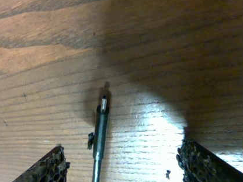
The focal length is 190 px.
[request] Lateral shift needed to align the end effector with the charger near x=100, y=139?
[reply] left by 0.4 in
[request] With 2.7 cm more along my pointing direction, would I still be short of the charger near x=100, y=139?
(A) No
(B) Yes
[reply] A
